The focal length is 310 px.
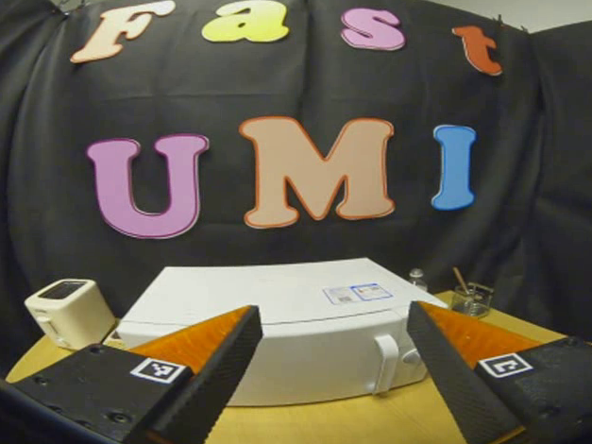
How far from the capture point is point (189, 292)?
429 mm

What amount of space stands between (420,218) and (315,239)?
28.0 cm

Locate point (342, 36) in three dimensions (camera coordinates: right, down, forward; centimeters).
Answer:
(10.3, -51.3, 59.9)

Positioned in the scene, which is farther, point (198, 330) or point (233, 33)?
point (233, 33)

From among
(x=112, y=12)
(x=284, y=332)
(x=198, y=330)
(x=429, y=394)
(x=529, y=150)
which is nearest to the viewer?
(x=198, y=330)

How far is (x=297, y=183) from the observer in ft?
2.116

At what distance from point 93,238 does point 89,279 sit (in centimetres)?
12.7

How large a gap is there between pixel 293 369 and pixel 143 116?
621mm

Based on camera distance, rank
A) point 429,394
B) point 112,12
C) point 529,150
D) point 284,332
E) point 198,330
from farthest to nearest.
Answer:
1. point 529,150
2. point 112,12
3. point 429,394
4. point 284,332
5. point 198,330

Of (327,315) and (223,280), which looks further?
(223,280)

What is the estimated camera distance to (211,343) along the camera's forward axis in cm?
11.2

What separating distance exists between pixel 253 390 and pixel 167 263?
1.303 ft

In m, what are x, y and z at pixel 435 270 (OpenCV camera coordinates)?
(0.372, 0.157, 0.743)

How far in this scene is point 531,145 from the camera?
72.8 centimetres

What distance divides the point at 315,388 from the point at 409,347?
0.492ft

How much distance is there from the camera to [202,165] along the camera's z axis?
0.608 metres

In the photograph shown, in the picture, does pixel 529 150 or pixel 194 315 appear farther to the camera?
pixel 529 150

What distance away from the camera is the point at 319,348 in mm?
339

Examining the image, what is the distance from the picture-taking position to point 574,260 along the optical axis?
0.603 metres

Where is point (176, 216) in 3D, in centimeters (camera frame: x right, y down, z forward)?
(-26.3, -0.8, 62.2)

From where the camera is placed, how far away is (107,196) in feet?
1.940

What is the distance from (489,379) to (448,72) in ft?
2.898

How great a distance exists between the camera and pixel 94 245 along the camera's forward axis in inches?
23.96
